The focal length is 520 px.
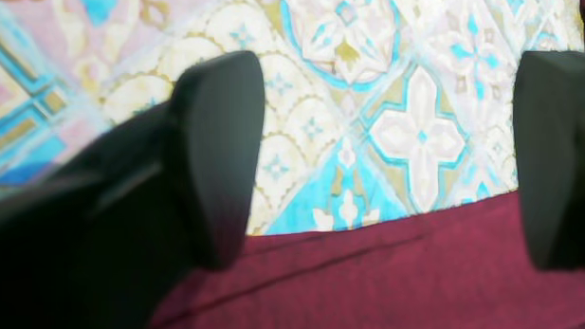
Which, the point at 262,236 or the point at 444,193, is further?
the point at 444,193

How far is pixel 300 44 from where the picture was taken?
264 mm

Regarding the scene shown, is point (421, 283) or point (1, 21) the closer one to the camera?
point (1, 21)

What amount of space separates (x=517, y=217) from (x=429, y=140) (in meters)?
0.096

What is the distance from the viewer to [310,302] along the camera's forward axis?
241mm

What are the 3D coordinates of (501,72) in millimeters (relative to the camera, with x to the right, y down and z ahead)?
(159, -70, 369)

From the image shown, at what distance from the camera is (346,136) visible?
275 millimetres

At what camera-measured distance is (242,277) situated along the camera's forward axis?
0.229 m

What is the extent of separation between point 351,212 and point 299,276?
47 millimetres

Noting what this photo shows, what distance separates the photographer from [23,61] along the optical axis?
19.8 centimetres

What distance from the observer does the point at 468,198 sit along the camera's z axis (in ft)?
1.076

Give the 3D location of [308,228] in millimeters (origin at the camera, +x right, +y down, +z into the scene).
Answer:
(9, 30, 256)

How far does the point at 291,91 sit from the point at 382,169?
7.0 cm

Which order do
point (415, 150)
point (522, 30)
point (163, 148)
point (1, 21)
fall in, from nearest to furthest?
point (163, 148) → point (1, 21) → point (415, 150) → point (522, 30)

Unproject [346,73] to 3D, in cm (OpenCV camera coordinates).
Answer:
(3.0, -5.0, 27.9)

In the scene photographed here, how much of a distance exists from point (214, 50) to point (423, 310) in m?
0.170

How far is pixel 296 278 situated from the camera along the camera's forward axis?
9.53 inches

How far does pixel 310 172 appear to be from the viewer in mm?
260

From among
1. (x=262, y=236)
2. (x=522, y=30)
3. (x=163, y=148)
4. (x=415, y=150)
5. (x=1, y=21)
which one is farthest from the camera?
(x=522, y=30)

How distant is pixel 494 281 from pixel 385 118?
127 mm

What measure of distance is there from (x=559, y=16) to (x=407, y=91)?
0.814 ft

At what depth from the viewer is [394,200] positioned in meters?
0.290

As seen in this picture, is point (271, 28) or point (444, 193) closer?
point (271, 28)
